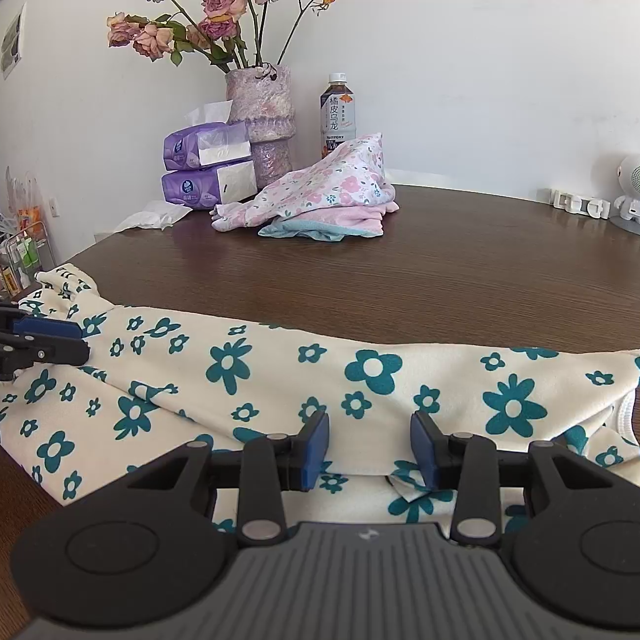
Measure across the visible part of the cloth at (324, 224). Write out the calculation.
Physical span ≈ 14.2 cm
Edges: (259, 231), (381, 219)
Span in pixels = √((381 - 259)² + (231 - 219)²) = 123 px
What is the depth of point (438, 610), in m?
0.037
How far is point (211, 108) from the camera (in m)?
0.481
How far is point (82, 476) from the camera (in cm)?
12.6
